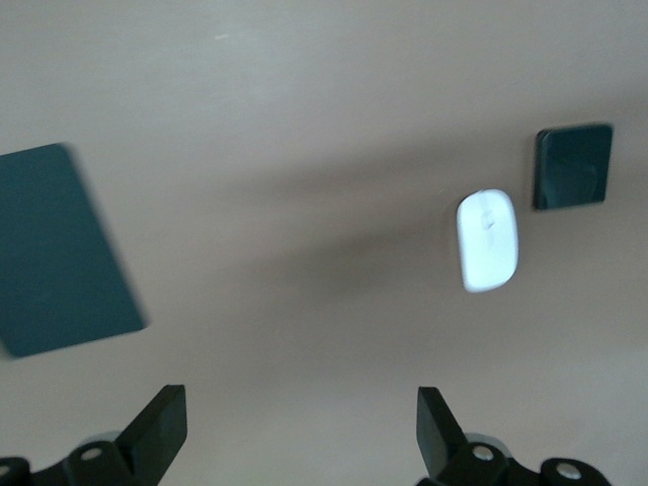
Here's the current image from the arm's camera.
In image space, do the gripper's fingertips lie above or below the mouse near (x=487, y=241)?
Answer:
Below.
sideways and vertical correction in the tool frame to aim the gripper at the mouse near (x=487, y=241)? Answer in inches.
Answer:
Right 7.1 in, up 1.8 in.
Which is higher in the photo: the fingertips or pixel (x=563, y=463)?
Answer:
The fingertips.
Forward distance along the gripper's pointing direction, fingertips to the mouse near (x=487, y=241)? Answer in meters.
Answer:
Approx. 0.259 m.
